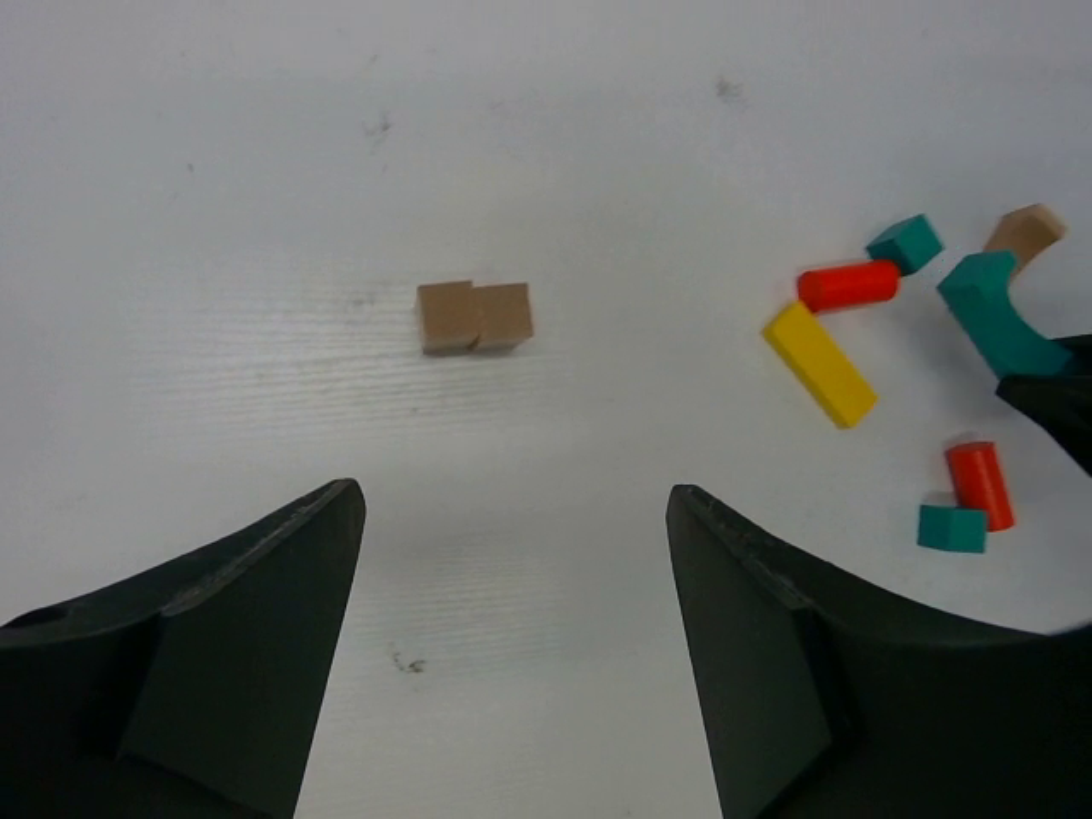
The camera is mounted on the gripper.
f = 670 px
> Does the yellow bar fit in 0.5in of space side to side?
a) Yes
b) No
b
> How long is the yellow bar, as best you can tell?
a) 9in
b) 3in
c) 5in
b
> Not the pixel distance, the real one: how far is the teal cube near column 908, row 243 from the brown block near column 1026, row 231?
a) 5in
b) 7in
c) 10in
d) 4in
d
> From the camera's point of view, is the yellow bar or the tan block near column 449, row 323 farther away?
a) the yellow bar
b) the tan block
a
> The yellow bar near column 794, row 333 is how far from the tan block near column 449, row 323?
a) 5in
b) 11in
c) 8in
c
